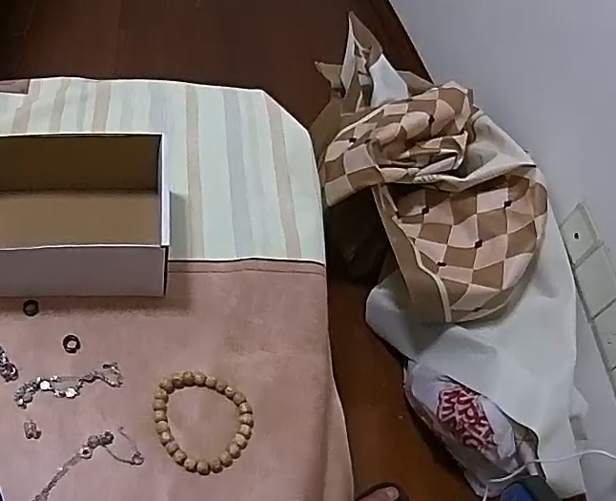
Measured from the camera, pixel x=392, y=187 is 95 cm away.
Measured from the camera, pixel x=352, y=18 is 114 cm away.
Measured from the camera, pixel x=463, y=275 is 84 cm away.
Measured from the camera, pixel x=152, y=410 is 41 cm away.
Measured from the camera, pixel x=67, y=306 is 44 cm away.
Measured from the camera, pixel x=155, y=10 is 147 cm away.
